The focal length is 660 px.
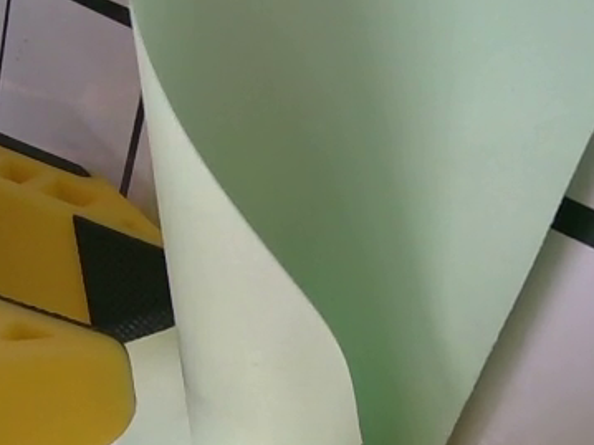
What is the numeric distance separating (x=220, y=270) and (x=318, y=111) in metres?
0.028

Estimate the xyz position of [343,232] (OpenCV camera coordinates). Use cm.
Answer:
(0.7, 0.2, 9.6)

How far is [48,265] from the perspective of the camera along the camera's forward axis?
0.130 meters

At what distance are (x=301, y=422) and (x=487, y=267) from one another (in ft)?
0.122

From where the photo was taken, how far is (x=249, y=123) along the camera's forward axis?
0.105 meters

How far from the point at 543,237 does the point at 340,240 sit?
1.19 inches

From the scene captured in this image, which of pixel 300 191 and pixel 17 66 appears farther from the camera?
pixel 17 66

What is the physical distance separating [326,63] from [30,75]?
13.8 centimetres

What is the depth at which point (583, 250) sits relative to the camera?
7.4cm

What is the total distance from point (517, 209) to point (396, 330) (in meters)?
0.023

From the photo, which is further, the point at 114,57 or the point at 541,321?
the point at 114,57

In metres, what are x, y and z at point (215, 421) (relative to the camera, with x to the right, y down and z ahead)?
(-0.014, 0.034, 0.108)

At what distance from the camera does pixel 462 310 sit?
0.267 feet

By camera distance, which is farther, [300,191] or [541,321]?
[300,191]

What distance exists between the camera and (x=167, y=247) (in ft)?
0.369

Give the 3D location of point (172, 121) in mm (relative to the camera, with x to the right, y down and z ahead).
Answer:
(-19, -15, 105)

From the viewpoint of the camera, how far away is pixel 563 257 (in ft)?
0.249

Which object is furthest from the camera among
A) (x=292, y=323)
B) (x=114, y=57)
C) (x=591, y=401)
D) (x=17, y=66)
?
(x=17, y=66)

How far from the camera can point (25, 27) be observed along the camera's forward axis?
0.211m

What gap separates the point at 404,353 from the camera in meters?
0.087

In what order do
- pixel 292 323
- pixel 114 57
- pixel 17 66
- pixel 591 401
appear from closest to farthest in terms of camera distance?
pixel 591 401
pixel 292 323
pixel 114 57
pixel 17 66

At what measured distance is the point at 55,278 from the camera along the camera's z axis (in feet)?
0.430
